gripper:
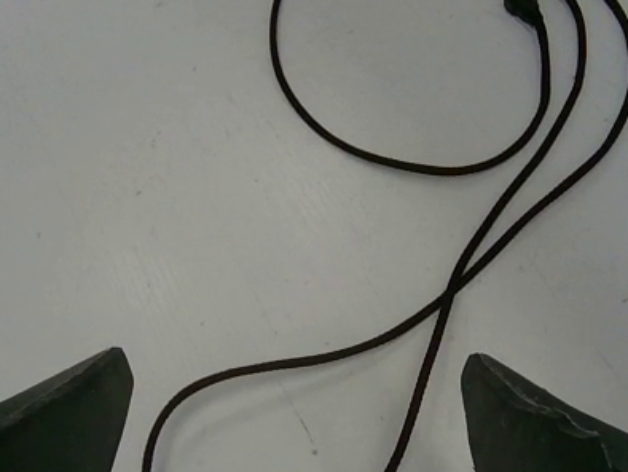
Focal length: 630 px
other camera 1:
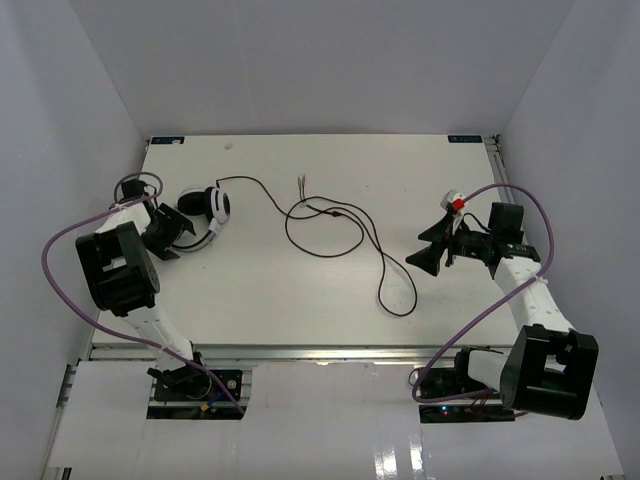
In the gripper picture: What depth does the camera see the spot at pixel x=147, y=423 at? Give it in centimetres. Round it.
The depth is 31 centimetres.
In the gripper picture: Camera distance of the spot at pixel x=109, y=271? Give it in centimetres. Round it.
About 35 centimetres from the camera.
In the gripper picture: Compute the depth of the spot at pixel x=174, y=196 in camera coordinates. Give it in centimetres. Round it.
Estimated at 36 centimetres.
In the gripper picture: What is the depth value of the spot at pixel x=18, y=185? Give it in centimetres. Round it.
40 centimetres, roughly.
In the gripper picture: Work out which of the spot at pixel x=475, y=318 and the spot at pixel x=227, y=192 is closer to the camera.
the spot at pixel x=475, y=318
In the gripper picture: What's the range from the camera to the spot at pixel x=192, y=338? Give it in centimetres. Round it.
Around 32 centimetres.
